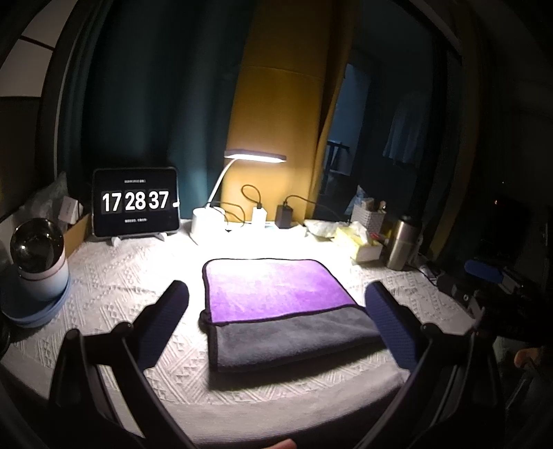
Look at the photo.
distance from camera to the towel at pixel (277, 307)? ~0.370 m
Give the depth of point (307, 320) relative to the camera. ~0.342 m
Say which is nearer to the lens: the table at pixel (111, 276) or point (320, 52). the table at pixel (111, 276)
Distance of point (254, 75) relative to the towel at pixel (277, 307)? ~0.572 m
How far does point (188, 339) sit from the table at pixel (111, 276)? ~0.219 m
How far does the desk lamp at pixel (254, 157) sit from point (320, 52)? ~0.404 m
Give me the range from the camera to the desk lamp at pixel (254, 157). ~0.420 m
